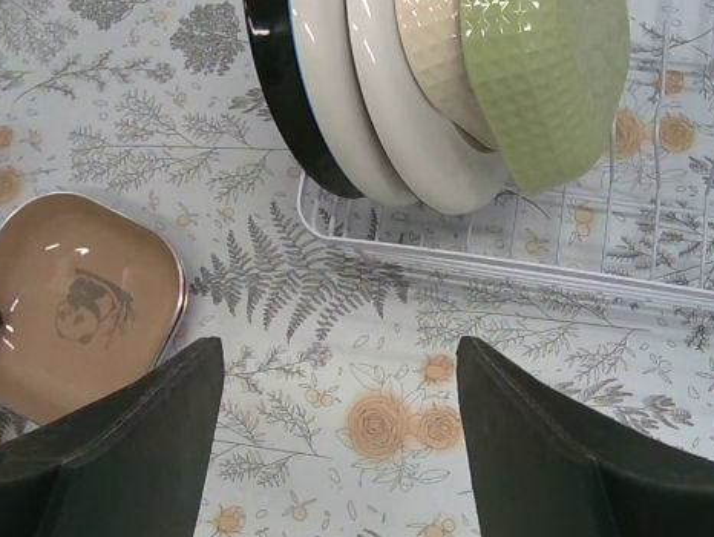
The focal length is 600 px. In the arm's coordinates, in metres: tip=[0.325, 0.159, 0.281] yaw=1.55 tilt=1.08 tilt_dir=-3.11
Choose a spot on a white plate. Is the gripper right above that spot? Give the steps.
White plate: pixel (457, 178)
Going straight down, the gripper lands at: (378, 381)
Offset right in the image: about 0.048 m
Offset up in the image: about 0.106 m
Image right, in the arm's axes = (cos(yaw), sin(yaw)) = (cos(1.55), sin(1.55)) = (0.021, 1.000)
Image up, in the arm's axes = (-sin(yaw), cos(yaw)) = (-1.000, 0.021)
Move = offset right * image right + offset up * image up = 0.048 * (0.021, 1.000) + 0.106 * (-1.000, 0.021) = (-0.105, 0.050) m
New position = tip + move = (0.325, 0.159) + (-0.105, 0.050) = (0.220, 0.209) m
Length of the move = sqrt((-0.105)^2 + 0.050^2) = 0.116 m
Lined up (within 0.02 m)? 0.116 >= 0.02, so no
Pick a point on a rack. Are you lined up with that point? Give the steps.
Rack: pixel (705, 212)
Going straight down, the gripper lands at: (378, 381)
Offset right in the image: about 0.225 m
Offset up in the image: about 0.114 m
Image right, in the arm's axes = (cos(yaw), sin(yaw)) = (cos(1.55), sin(1.55)) = (0.021, 1.000)
Image up, in the arm's axes = (-sin(yaw), cos(yaw)) = (-1.000, 0.021)
Move = offset right * image right + offset up * image up = 0.225 * (0.021, 1.000) + 0.114 * (-1.000, 0.021) = (-0.109, 0.227) m
New position = tip + move = (0.325, 0.159) + (-0.109, 0.227) = (0.216, 0.386) m
Length of the move = sqrt((-0.109)^2 + 0.227^2) = 0.252 m
Lined up (within 0.02 m)? 0.252 >= 0.02, so no
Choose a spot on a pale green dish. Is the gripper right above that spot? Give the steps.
Pale green dish: pixel (543, 6)
Going straight down, the gripper lands at: (378, 381)
Offset right in the image: about 0.077 m
Offset up in the image: about 0.150 m
Image right, in the arm's axes = (cos(yaw), sin(yaw)) = (cos(1.55), sin(1.55)) = (0.021, 1.000)
Image up, in the arm's axes = (-sin(yaw), cos(yaw)) = (-1.000, 0.021)
Move = offset right * image right + offset up * image up = 0.077 * (0.021, 1.000) + 0.150 * (-1.000, 0.021) = (-0.148, 0.080) m
New position = tip + move = (0.325, 0.159) + (-0.148, 0.080) = (0.177, 0.239) m
Length of the move = sqrt((-0.148)^2 + 0.080^2) = 0.168 m
Lined up (within 0.02 m)? 0.168 >= 0.02, so no
